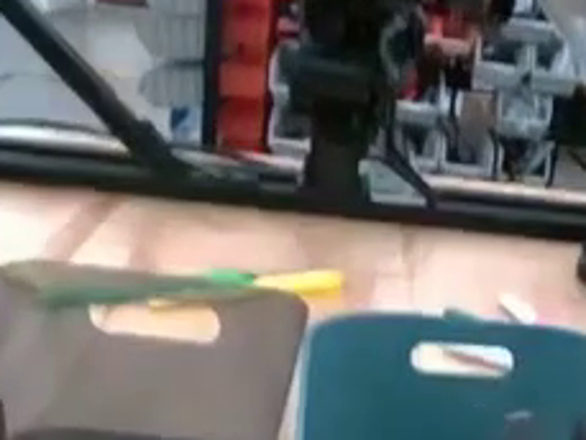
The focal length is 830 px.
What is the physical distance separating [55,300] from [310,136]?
1.273 ft

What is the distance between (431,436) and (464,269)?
0.978ft

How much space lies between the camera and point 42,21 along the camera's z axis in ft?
2.457

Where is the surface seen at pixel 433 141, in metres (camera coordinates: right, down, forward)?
(0.488, -0.267, 2.825)

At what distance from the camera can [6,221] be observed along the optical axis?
2.276 ft

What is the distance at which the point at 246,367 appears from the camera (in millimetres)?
387

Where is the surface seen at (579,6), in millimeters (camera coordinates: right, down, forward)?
(198, -148, 557)

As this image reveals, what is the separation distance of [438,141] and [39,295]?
2.518 meters

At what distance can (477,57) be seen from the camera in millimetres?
2623

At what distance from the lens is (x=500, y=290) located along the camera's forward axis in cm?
62.2

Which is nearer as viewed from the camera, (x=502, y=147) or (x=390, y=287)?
(x=390, y=287)

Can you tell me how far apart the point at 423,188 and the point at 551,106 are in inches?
77.83

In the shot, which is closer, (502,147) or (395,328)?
(395,328)

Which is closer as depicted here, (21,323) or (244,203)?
(21,323)

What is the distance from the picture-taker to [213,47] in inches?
121.08

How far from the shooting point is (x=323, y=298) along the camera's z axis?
58.5 cm

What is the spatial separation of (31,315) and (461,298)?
0.315m

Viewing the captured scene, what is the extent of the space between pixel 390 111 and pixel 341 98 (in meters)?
0.045

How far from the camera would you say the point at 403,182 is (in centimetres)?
79.6

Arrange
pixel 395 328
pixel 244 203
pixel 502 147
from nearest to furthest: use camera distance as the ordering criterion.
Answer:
pixel 395 328
pixel 244 203
pixel 502 147

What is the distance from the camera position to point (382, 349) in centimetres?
36.9

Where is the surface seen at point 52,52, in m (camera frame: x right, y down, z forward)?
(-0.191, -0.136, 0.754)

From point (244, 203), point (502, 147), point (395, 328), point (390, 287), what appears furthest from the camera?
point (502, 147)
